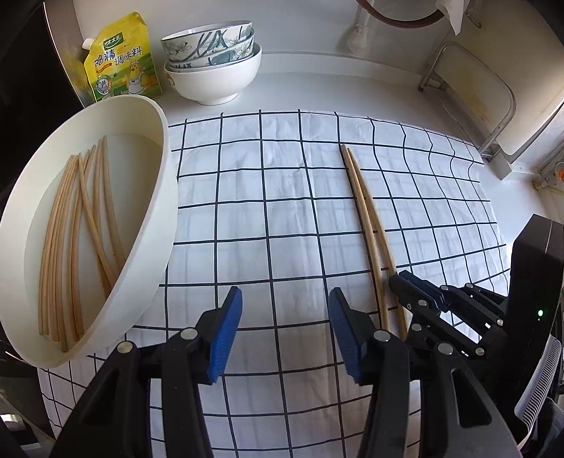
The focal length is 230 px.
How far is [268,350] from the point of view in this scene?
0.529 ft

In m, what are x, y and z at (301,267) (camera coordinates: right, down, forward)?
(0.017, 0.033, 0.192)

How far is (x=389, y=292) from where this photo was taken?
0.606 feet

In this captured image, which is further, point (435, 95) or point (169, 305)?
point (435, 95)

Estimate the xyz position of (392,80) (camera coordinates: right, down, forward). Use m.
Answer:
(0.238, -0.324, 0.364)

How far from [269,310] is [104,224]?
179 mm

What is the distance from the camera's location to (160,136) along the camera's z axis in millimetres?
196

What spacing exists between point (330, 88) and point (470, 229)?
31.1 cm

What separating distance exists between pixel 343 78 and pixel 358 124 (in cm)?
18.4

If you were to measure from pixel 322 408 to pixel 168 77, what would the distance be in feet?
1.295

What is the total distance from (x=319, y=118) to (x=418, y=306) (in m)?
0.229

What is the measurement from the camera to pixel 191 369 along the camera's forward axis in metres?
0.059

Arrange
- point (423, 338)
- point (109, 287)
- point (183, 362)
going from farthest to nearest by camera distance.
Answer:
point (109, 287) > point (423, 338) > point (183, 362)

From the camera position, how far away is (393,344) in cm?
6.6

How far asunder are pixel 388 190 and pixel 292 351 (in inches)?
7.84

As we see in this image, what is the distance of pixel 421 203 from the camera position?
0.764ft

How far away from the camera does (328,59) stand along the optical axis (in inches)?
12.64

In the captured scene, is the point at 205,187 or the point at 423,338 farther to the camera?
the point at 205,187

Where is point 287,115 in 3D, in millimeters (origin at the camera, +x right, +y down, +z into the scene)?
(6, -138, 248)

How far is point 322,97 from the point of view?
0.309 m

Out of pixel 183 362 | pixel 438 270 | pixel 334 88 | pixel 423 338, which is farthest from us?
pixel 334 88

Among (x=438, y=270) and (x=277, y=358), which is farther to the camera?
(x=438, y=270)

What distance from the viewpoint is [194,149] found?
23.6 cm
